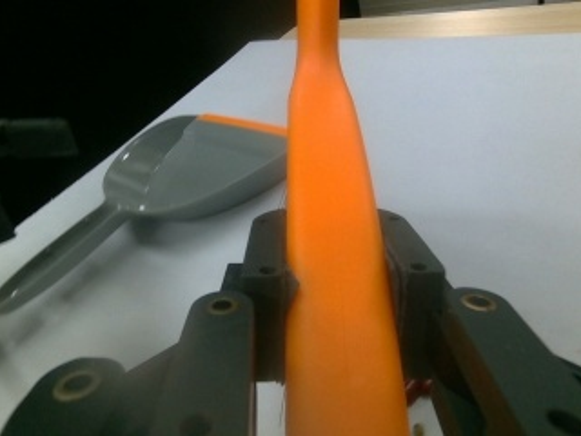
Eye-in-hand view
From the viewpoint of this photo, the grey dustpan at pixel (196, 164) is 364 mm away.
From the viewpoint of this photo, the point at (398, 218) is 102 mm away.
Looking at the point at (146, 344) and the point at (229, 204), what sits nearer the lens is the point at (146, 344).
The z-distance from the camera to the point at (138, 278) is 285 mm.
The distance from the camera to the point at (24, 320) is 298 mm.
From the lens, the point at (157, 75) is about 1042 mm away.
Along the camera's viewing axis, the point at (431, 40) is 376 mm out.
